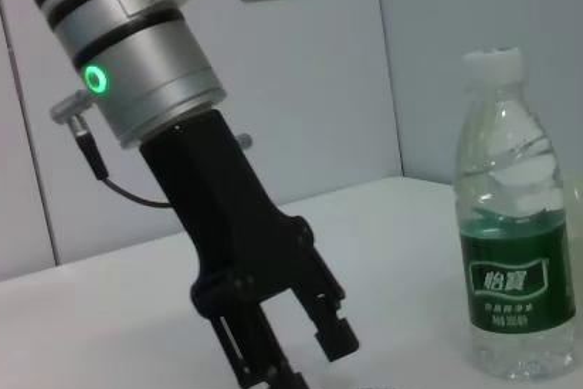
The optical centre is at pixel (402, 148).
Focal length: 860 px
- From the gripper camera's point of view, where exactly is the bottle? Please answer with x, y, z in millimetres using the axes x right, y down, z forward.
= (57, 36, 447)
